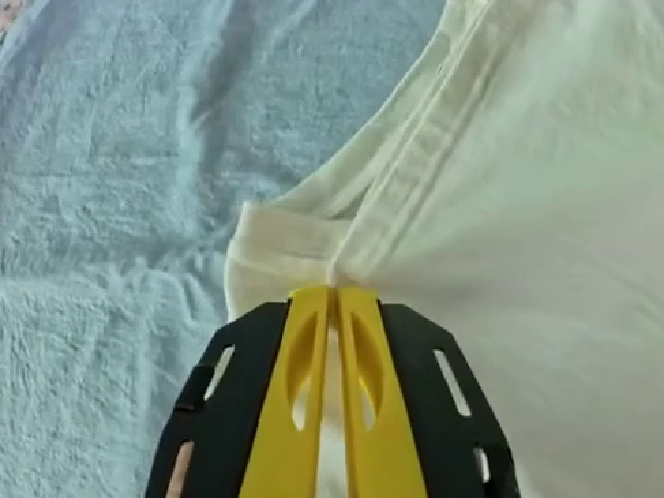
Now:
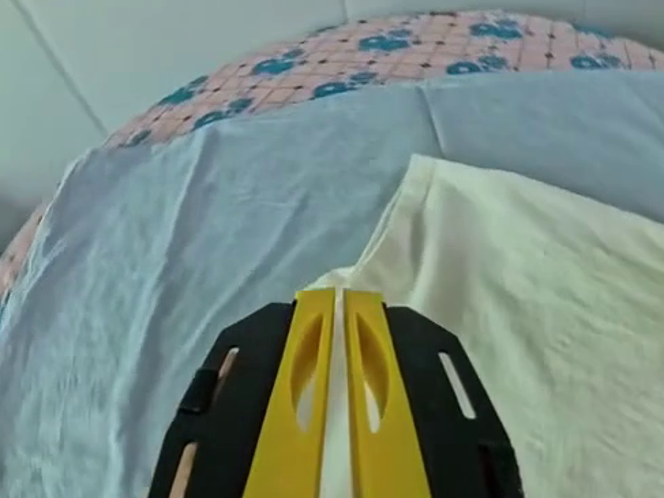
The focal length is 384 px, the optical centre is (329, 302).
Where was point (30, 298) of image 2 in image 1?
[43, 16]
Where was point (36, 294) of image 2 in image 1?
[50, 10]
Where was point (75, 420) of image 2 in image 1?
[117, 116]
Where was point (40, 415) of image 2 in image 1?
[57, 129]
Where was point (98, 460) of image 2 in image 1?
[156, 151]
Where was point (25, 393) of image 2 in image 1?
[33, 114]
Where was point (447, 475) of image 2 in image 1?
on the gripper
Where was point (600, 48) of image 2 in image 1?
out of view
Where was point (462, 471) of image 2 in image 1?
on the gripper
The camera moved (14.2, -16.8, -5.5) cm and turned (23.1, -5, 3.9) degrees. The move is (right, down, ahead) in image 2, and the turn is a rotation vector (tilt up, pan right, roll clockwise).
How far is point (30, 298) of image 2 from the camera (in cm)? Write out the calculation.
Match in image 1: (43, 16)
Lens distortion: too large to triangulate
Depth by eye ≈ 51.2 cm
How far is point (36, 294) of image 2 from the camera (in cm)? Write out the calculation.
Match in image 1: (50, 10)
Lens distortion: too large to triangulate
Depth by eye ≈ 51.6 cm
